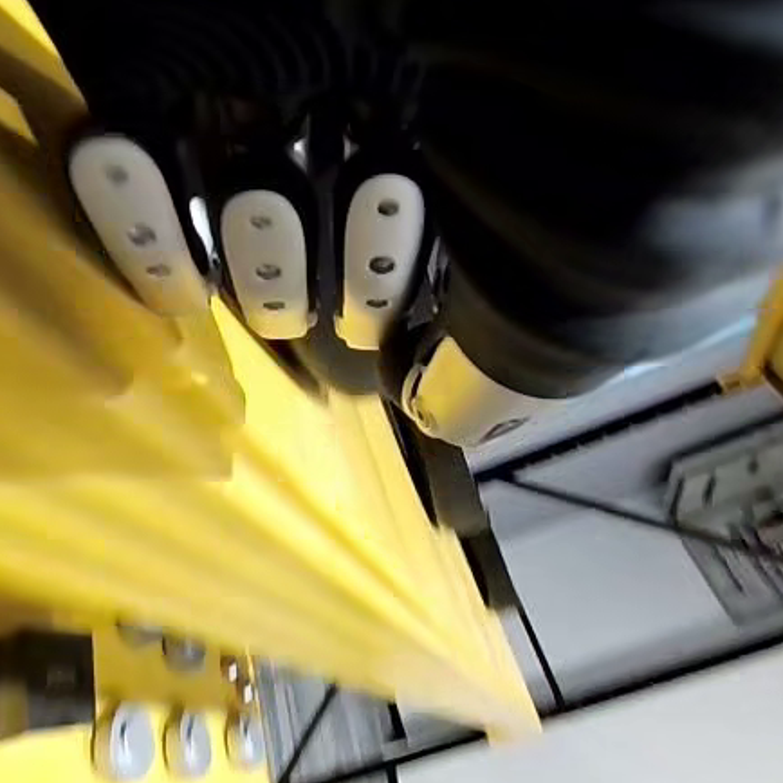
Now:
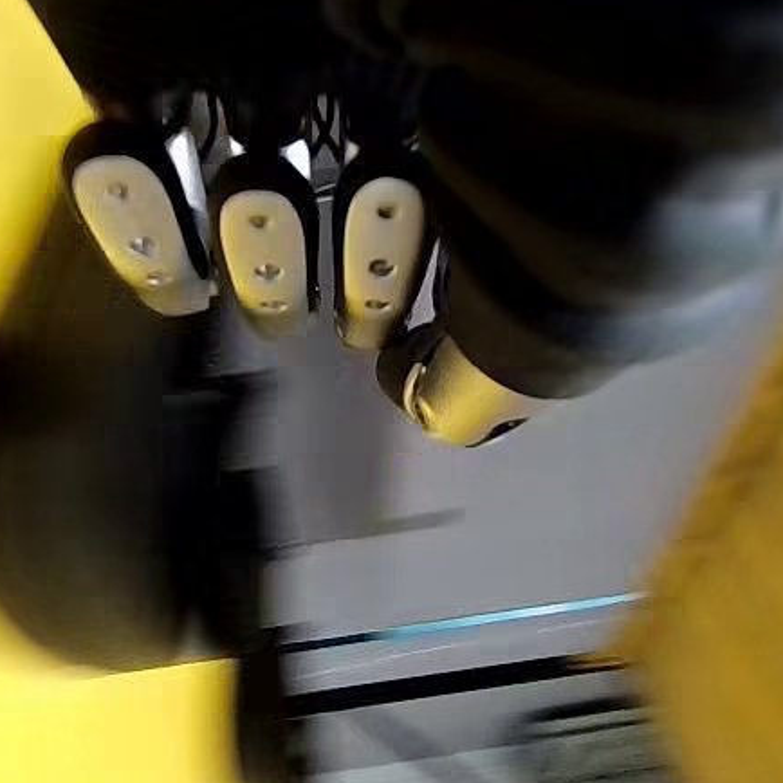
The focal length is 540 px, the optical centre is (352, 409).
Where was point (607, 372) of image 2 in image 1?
on the gripper
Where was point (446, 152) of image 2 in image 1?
on the gripper
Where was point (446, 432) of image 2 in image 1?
on the gripper
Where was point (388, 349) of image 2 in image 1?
on the gripper
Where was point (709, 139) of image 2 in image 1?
on the gripper
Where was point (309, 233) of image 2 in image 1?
on the gripper
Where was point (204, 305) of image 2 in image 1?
on the gripper
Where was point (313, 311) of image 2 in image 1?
on the gripper
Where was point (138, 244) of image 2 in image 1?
on the gripper
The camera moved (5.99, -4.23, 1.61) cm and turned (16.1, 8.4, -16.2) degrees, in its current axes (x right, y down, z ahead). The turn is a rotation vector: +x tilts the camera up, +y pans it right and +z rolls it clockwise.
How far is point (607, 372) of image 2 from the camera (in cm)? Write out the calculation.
Same point in image 1: it moves with the camera, so can't triangulate
Depth ≈ 6.3 cm
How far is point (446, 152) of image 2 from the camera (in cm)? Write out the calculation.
Same point in image 1: it moves with the camera, so can't triangulate
Depth ≈ 5.5 cm
